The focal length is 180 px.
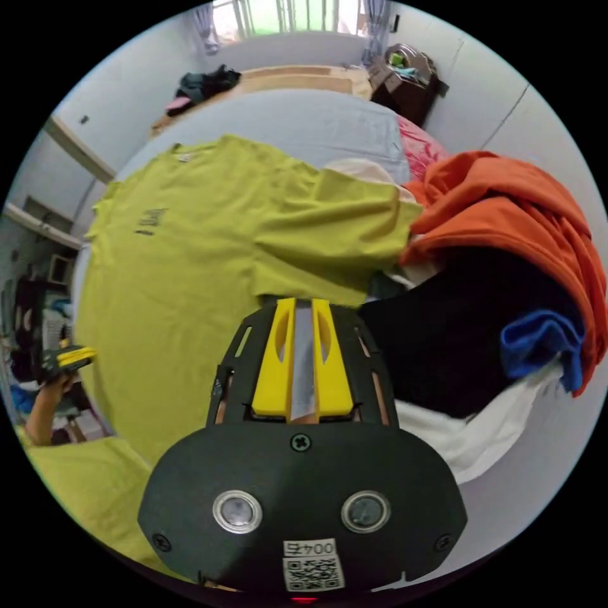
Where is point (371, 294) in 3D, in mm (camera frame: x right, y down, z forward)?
(89, -20, 227)

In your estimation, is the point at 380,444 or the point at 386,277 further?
the point at 386,277

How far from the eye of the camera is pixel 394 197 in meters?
0.209

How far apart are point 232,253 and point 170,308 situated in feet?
0.463

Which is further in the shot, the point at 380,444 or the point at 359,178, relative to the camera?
the point at 359,178

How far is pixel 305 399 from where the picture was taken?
0.221 metres

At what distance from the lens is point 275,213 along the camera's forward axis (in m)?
0.246

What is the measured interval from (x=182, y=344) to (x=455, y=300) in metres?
0.347

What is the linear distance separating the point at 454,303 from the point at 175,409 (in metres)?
0.406

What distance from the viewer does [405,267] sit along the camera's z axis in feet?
0.648

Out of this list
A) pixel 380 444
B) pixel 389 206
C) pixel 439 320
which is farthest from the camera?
pixel 389 206

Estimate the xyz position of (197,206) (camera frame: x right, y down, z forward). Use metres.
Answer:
(-0.200, -0.192, 0.265)

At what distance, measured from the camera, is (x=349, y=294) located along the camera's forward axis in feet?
0.751

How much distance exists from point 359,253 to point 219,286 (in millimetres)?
199

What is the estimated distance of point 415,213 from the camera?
206 millimetres

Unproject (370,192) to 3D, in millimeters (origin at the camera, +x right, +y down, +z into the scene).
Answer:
(101, -175, 225)

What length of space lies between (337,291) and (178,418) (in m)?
0.339

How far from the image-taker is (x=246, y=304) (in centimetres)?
23.5

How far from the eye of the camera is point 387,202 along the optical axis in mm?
204

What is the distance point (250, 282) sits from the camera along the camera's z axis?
0.775 feet

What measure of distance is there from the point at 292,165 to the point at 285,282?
241mm

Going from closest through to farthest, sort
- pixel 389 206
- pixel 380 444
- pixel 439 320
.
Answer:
pixel 380 444
pixel 439 320
pixel 389 206
